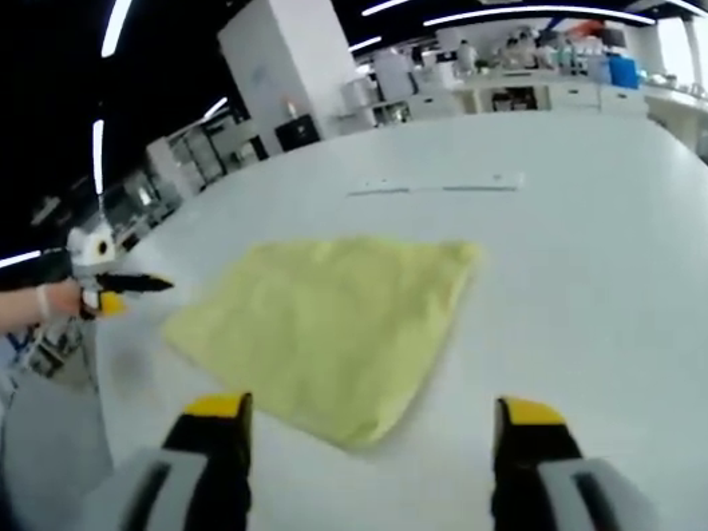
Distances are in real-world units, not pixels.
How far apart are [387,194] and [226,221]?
46.1 cm

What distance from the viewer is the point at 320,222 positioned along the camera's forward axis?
0.44 meters

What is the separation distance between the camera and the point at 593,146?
351 millimetres

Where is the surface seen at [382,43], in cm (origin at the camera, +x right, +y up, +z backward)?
(55.1, 499.4, -483.5)

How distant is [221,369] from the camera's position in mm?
244

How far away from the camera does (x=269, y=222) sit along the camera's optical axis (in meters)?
0.54

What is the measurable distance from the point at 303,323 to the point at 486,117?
79.0cm

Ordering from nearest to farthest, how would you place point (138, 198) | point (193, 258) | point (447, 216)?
1. point (447, 216)
2. point (193, 258)
3. point (138, 198)

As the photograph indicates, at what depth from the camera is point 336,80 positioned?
8.797ft

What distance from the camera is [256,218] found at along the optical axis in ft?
1.94

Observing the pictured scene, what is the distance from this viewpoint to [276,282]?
12.68 inches

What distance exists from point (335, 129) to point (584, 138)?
108.51 inches

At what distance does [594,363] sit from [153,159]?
696.1cm

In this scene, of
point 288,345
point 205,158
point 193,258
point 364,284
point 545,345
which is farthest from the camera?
point 205,158

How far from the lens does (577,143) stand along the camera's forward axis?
0.38 meters

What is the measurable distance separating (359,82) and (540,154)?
2448mm

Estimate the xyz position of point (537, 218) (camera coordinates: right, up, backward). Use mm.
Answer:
(203, 53, -262)

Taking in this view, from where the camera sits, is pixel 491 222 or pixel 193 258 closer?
pixel 491 222

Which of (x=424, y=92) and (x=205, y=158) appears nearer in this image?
(x=424, y=92)

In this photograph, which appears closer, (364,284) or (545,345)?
(545,345)

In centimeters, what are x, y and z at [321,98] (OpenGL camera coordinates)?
(-36.0, 176.7, -258.3)

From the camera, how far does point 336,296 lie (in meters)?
0.26

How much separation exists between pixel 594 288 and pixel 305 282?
278mm
